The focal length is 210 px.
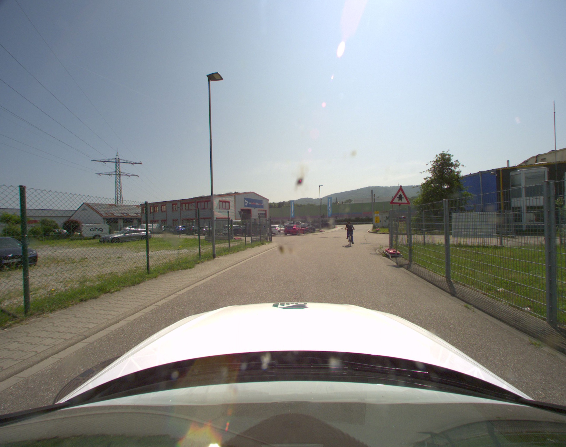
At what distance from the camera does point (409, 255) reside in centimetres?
811

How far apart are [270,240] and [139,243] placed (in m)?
14.1

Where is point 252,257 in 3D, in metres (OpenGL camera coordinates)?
(-1.49, -1.53, -9.20)

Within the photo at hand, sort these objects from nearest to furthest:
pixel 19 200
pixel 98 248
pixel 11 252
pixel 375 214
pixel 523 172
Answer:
pixel 19 200, pixel 11 252, pixel 98 248, pixel 523 172, pixel 375 214

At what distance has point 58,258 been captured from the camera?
11600mm

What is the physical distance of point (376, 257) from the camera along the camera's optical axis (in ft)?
29.7

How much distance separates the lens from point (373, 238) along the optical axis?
19.0 m

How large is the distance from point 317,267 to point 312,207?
7078 cm

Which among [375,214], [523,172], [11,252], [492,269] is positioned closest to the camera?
[492,269]

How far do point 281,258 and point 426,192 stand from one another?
25.2m

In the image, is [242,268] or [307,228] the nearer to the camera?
[242,268]

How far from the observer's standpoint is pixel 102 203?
223 ft

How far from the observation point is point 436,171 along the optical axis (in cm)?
2695

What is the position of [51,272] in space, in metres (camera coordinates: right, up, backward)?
(-9.98, -2.09, -8.98)

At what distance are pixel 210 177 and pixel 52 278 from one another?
687 cm

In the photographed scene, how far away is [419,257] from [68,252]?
22.0 meters

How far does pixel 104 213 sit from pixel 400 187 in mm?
79124

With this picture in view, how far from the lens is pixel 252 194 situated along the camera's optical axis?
50363 millimetres

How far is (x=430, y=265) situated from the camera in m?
6.76

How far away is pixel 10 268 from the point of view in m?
9.33

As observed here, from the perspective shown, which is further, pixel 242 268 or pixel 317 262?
pixel 317 262

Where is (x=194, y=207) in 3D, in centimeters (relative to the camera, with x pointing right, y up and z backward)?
(-2003, 323, -4565)

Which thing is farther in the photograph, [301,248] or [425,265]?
[301,248]
